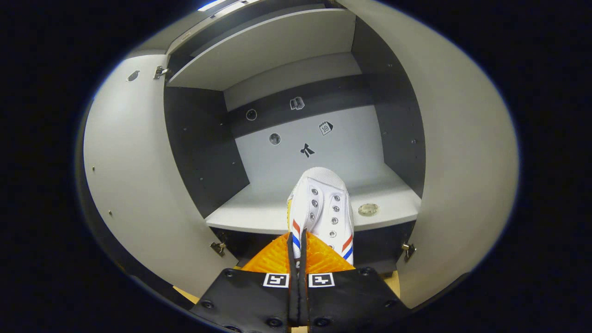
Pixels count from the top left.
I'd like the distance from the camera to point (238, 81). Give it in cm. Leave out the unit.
39.0
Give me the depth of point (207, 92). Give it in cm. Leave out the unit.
36.5
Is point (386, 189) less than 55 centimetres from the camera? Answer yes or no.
Yes
